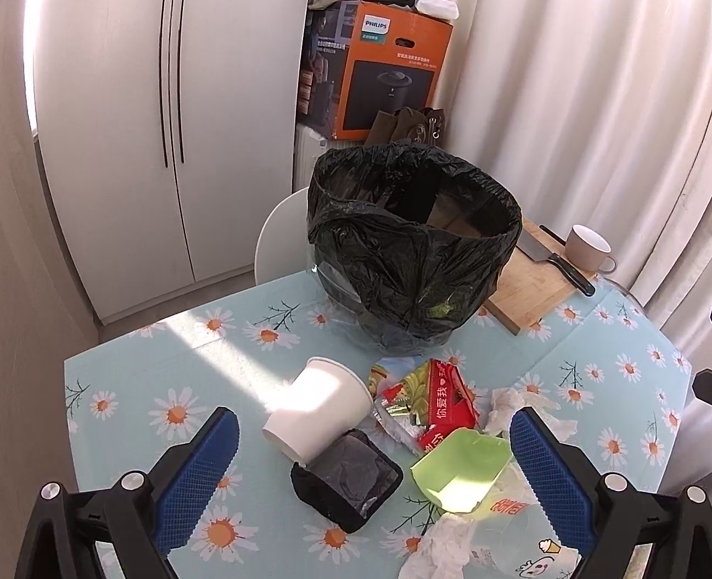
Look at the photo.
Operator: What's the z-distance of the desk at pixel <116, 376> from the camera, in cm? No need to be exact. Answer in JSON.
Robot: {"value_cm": 33}
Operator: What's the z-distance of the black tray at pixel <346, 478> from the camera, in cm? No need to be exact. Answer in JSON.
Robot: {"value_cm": 24}
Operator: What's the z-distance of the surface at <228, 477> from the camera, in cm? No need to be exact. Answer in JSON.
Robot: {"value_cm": 27}
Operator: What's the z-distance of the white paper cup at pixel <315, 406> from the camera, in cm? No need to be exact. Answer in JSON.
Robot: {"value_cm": 28}
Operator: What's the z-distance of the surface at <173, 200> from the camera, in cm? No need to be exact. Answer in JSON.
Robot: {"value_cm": 115}
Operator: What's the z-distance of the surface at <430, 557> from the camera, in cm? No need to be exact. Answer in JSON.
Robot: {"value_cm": 22}
